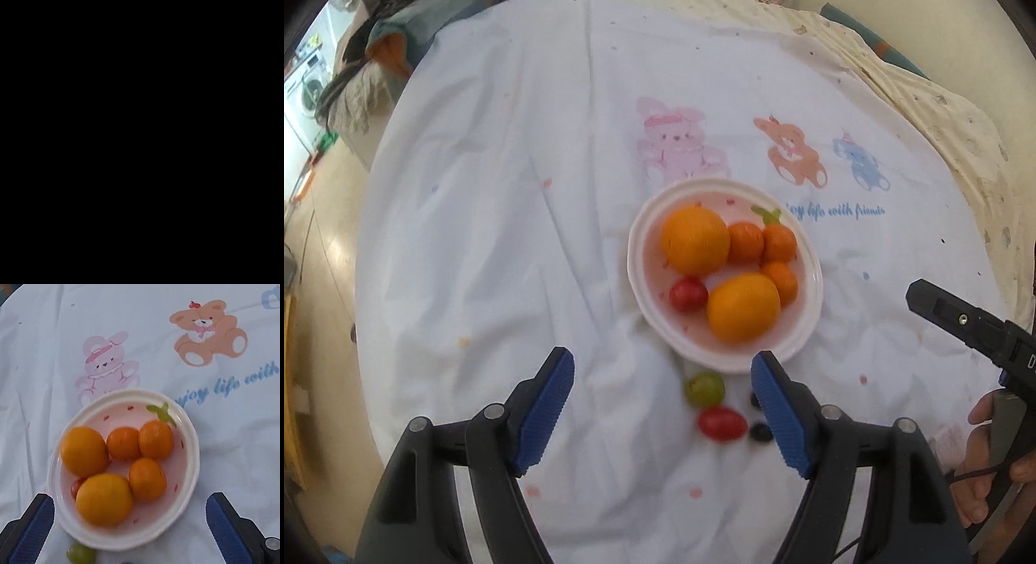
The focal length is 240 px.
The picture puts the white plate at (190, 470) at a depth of 9.3 inches.
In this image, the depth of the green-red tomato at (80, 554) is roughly 9.1 inches.
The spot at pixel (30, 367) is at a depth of 18.0 inches.
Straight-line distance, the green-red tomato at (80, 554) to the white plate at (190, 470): 6.0 inches.
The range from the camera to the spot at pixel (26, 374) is 17.8 inches.
